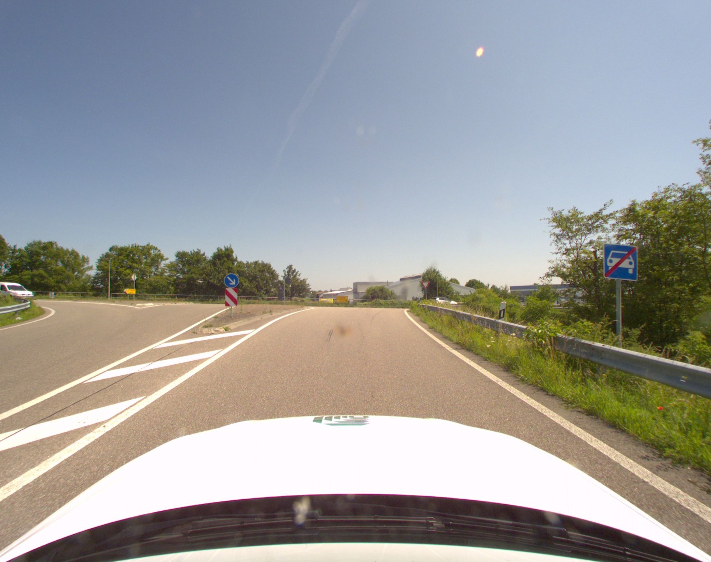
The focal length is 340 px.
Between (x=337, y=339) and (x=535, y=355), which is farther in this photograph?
(x=337, y=339)

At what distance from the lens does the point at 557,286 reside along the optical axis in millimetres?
14993

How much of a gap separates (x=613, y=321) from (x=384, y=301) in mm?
44617

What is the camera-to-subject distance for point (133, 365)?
6497 mm

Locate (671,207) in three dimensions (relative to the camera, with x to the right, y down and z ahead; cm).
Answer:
(867, -200, 1005)

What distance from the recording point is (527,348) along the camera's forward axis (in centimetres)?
694

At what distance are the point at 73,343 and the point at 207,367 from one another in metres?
5.81

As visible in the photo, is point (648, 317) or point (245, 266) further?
point (245, 266)

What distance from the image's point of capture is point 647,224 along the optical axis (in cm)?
1122

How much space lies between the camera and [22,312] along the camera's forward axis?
56.0 feet

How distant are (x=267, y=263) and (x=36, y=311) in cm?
3730

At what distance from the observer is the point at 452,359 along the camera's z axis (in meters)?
7.48

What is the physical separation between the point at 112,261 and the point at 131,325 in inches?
1765

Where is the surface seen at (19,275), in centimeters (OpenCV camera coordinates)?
(-4846, -80, 4661)

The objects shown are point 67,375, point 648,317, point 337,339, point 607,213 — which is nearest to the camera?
point 67,375

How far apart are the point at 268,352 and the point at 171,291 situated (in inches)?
1952

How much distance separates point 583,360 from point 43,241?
6875cm

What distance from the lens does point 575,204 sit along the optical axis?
1428 centimetres

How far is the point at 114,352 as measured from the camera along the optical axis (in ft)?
25.4

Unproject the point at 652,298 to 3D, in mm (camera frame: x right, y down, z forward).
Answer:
(7885, 479, 9678)

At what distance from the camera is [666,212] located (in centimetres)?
1024

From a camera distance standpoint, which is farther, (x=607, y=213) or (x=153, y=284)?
(x=153, y=284)

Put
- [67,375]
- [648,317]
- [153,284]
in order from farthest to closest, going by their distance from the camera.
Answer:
[153,284], [648,317], [67,375]
